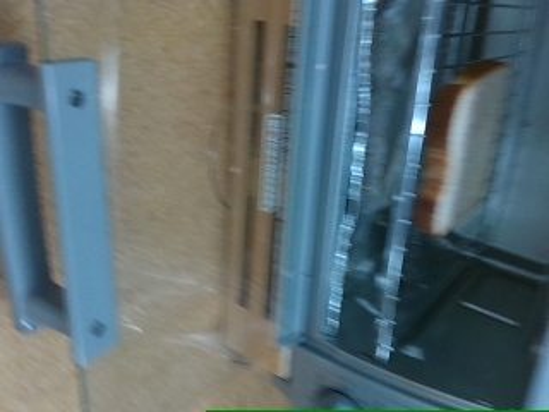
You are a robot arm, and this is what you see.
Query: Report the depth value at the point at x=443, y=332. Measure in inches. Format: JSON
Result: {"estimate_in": 15.9}
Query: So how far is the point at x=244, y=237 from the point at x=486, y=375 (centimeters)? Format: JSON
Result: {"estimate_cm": 19.4}
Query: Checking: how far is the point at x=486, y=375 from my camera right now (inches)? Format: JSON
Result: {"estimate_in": 14.3}
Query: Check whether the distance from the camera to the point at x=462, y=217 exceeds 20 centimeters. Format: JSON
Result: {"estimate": true}
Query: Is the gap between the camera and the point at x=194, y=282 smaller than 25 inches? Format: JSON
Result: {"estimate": true}
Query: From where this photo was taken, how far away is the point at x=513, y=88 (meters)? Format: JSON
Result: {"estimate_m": 0.482}
